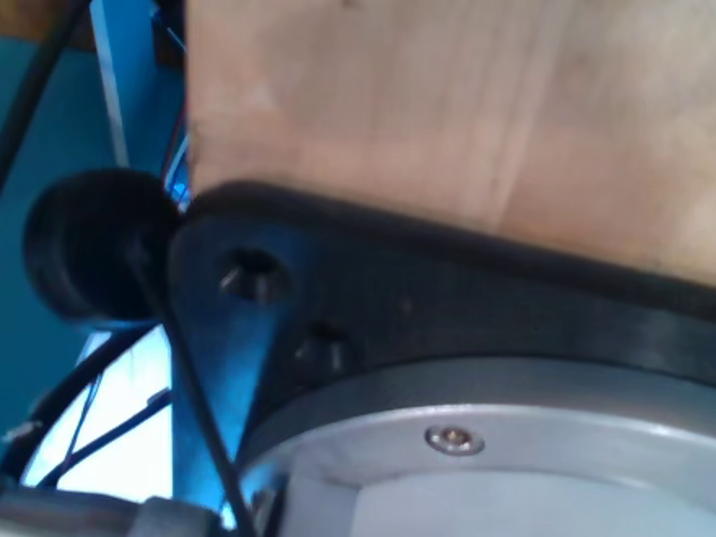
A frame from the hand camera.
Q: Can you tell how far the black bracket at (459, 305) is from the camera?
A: 13 centimetres
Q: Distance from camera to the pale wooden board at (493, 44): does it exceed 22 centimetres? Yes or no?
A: no
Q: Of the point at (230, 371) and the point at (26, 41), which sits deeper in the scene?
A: the point at (26, 41)
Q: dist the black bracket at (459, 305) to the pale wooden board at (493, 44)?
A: 4 centimetres
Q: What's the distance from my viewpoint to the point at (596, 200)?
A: 12 centimetres
